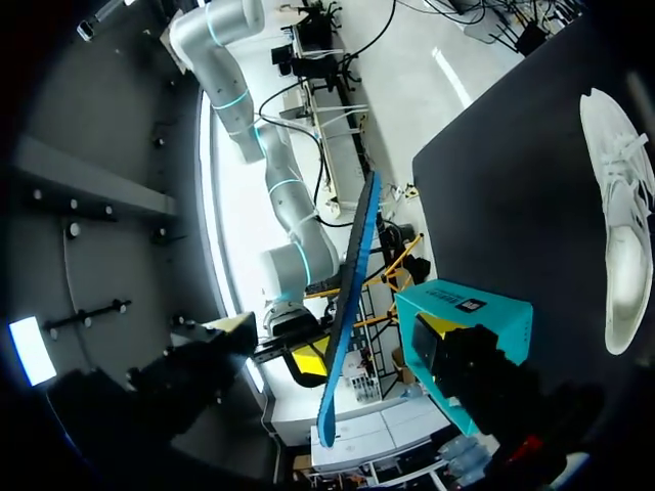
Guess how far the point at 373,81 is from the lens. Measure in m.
2.090 meters

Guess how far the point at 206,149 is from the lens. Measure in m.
2.760 meters

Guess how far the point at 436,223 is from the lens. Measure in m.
0.595 meters

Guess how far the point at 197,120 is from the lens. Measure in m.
2.583 meters

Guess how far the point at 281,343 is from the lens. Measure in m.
0.248 meters

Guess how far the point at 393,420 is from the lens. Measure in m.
2.139 meters

